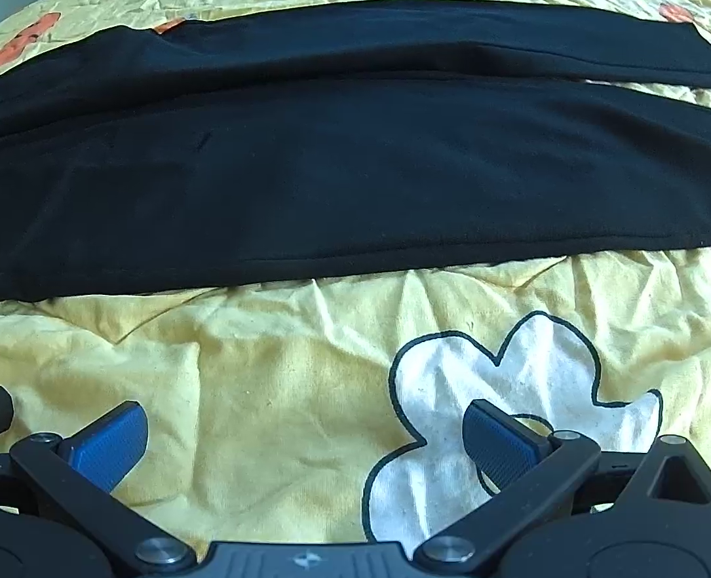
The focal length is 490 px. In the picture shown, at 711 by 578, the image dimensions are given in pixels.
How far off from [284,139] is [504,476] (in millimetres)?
207

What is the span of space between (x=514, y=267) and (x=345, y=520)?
0.117 metres

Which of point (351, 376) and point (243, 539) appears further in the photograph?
point (351, 376)

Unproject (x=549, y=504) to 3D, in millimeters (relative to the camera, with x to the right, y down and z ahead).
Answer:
(31, 34, 68)

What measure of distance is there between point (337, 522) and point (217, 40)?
37.7 cm

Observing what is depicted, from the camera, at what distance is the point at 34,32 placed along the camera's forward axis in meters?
0.486

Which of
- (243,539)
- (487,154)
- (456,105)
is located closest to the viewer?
(243,539)

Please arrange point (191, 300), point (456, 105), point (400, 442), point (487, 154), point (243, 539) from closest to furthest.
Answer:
point (243, 539)
point (400, 442)
point (191, 300)
point (487, 154)
point (456, 105)

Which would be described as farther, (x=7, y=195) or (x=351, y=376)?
(x=7, y=195)

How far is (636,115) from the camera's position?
241mm

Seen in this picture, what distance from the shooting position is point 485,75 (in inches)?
11.43

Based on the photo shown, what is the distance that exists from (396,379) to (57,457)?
0.113 meters

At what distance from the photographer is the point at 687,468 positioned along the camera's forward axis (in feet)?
0.241

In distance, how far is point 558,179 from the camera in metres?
0.221

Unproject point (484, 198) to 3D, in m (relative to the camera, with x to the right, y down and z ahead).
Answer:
(0.059, -0.040, 0.214)

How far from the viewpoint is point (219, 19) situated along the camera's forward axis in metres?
0.395

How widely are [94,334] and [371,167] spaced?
14.9 centimetres

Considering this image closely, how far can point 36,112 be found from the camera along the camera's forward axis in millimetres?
302

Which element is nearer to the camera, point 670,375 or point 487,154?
point 670,375

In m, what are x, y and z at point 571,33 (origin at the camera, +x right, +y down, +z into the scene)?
(0.182, -0.207, 0.335)

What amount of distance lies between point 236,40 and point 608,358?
1.172 feet

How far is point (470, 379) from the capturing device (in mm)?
162

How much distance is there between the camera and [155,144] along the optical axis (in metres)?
0.263
